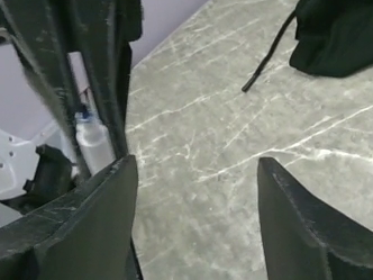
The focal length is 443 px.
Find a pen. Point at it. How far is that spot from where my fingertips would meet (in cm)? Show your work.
Where the fingertips would meet: at (194, 166), depth ≈ 14.9 cm
Pen: at (92, 141), depth ≈ 16.5 cm
Ahead = object depth - fingertip depth = 16.5 - 14.9 = 1.6 cm
Right of the fingertips ≈ -3.9 cm
Down from the fingertips ≈ -0.7 cm
Total distance = √(ahead² + right² + down²) = √(1.6² + (-3.9)² + (-0.7)²) = 4.3 cm
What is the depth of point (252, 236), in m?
0.478
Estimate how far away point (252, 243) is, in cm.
47.4
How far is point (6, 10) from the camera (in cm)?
15.5
